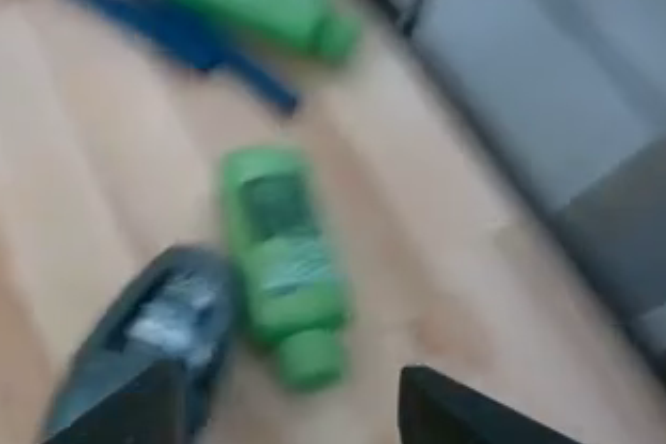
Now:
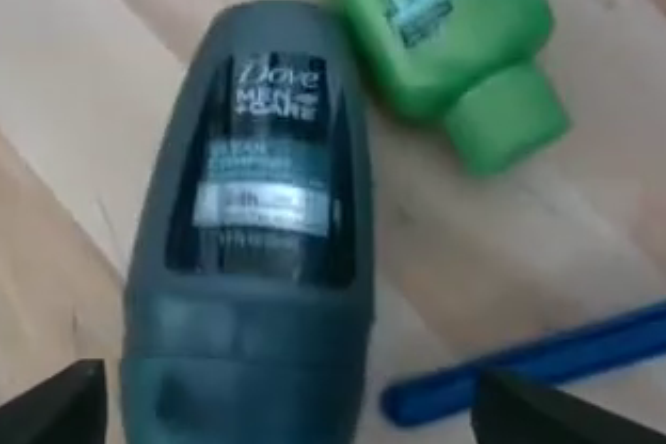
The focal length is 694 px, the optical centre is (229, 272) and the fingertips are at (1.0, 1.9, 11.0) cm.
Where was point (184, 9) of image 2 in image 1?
[148, 237]
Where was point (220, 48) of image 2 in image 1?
[168, 261]
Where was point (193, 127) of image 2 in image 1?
[140, 293]
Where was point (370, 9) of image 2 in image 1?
[254, 274]
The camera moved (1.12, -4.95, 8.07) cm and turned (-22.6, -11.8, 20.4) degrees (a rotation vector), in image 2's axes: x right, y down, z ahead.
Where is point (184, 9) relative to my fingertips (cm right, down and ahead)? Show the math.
Same point in image 1: (148, 237)
Lens distortion: small
Without the rotation = (148, 237) rotated by (22.6, 11.8, -20.4) degrees = (229, -44)
Parallax in y = -44 − 9 = -53 px
Pixels from centre = -44 − 272 = -316 px
Depth = (focal length × move down − pixels from centre × move ahead) / parallax = (694 × (-4.95) − (-316) × 8.07) / (-53) = (-3435.3 − (-2550.12)) / (-53) = -885.18 / (-53) = 16.7 cm
Right of the camera = (x − centre x) × depth / focal length = (184 − 229) × 16.7 / 694 = -1.1 cm
Down from the camera = (y − centre y) × depth / focal length = (9 − 272) × 16.7 / 694 = -6.3 cm
Offset = (right, down, depth) − fingertips = (-1.1, -6.3, 16.7) − (1.0, 1.9, 11.0) = (-2.1, -8.2, 5.7) cm
If I closed now, would that point be between the fingertips? no
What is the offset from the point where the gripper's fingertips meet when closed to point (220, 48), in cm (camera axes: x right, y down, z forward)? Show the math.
Same point in image 1: (168, 261)
Lens distortion: small
Without the rotation = (168, 261) rotated by (22.6, 11.8, -20.4) degrees = (259, -27)
Parallax in y = -27 − 48 = -75 px
Pixels from centre = -27 − 272 = -299 px
Depth = (focal length × move down − pixels from centre × move ahead) / parallax = (694 × (-4.95) − (-299) × 8.07) / (-75) = (-3435.3 − (-2412.93)) / (-75) = -1022.37 / (-75) = 13.6 cm
Right of the camera = (x − centre x) × depth / focal length = (220 − 229) × 13.6 / 694 = -0.2 cm
Down from the camera = (y − centre y) × depth / focal length = (48 − 272) × 13.6 / 694 = -4.4 cm
Offset = (right, down, depth) − fingertips = (-0.2, -4.4, 13.6) − (1.0, 1.9, 11.0) = (-1.2, -6.3, 2.6) cm
If I closed now, would that point be between the fingertips? no
